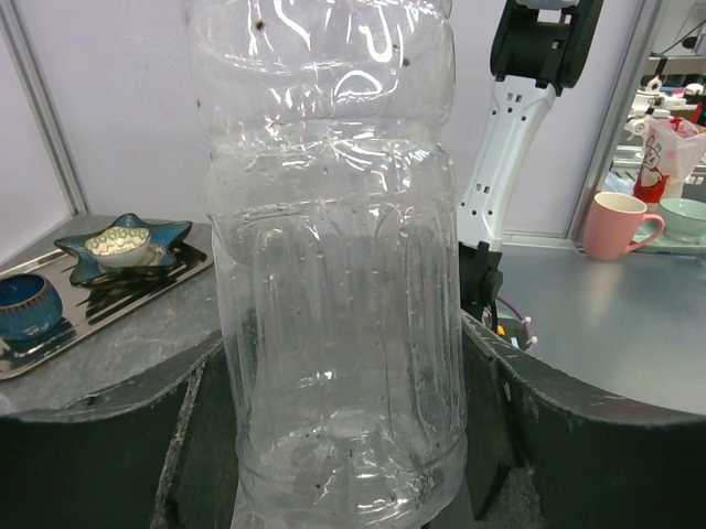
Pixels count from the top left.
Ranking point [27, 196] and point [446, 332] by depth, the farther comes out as point [27, 196].
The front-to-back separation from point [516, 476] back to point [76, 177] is 796 mm.
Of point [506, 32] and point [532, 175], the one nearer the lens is point [506, 32].
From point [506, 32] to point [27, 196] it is 857 mm.
